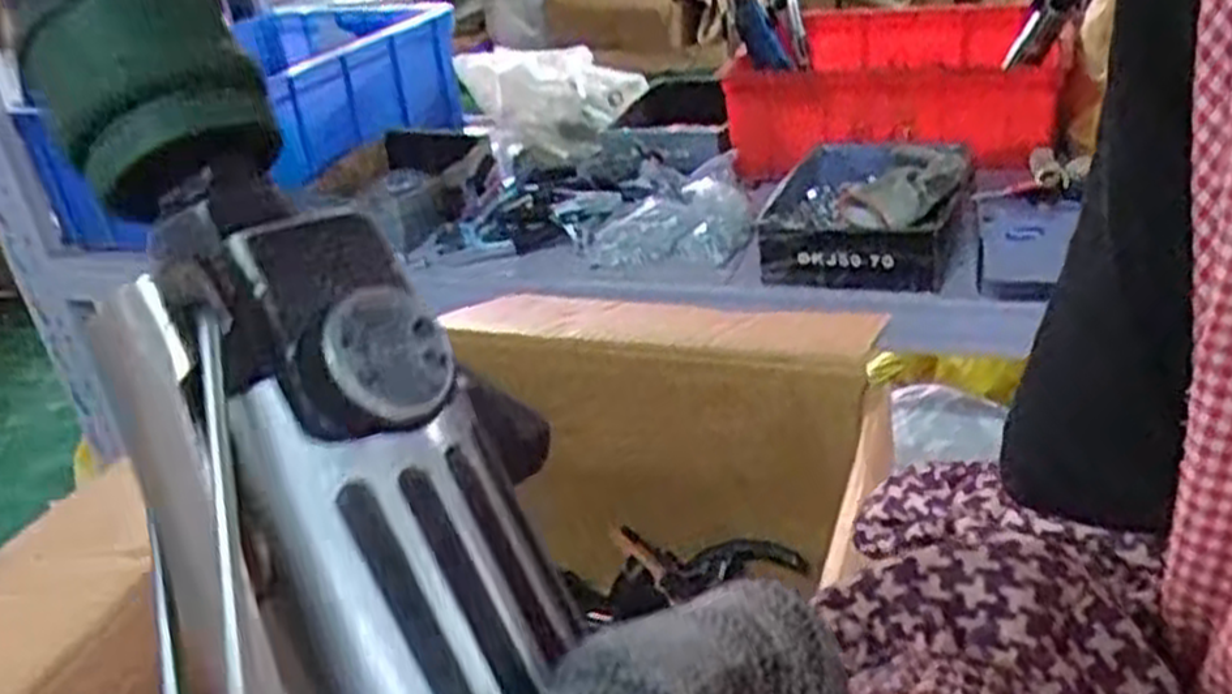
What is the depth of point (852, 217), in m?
1.087
